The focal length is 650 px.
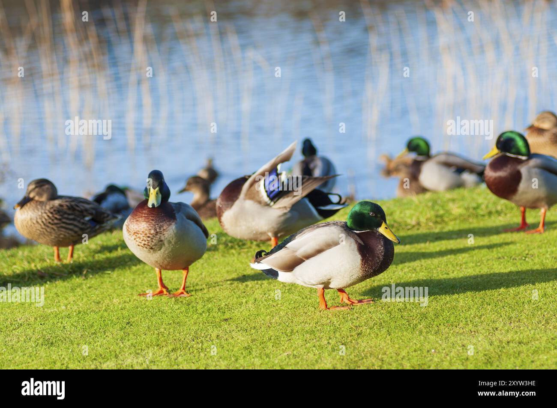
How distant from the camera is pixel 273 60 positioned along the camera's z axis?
1792cm

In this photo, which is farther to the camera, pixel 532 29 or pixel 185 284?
pixel 532 29

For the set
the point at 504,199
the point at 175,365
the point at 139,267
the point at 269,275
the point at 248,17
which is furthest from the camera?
the point at 248,17

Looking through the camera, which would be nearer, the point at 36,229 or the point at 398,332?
the point at 398,332

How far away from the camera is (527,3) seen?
1903cm

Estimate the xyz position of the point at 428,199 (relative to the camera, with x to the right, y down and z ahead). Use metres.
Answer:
(1.80, -0.05, 7.87)

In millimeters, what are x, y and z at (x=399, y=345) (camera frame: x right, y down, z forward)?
(723, 844, 3887)

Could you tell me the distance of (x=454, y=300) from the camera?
4590 mm

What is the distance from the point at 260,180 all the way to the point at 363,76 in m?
11.9

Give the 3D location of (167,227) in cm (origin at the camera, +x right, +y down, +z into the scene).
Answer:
(-84, 18, 494)

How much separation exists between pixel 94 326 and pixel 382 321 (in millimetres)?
1980

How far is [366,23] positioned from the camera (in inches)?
834

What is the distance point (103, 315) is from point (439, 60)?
47.7 feet

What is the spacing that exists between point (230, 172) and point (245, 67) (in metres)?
5.36

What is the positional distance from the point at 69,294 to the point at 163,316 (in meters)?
1.09

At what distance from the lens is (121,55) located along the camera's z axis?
18.0 metres

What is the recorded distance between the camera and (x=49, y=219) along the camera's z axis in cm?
620

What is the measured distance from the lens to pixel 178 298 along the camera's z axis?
5.09 m

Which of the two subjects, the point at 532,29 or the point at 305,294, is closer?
the point at 305,294

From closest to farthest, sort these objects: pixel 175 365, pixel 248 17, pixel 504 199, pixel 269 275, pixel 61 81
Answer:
pixel 175 365, pixel 269 275, pixel 504 199, pixel 61 81, pixel 248 17

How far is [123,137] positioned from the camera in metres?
14.8

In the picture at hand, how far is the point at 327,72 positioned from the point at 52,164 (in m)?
6.89

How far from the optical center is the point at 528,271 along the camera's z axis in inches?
202
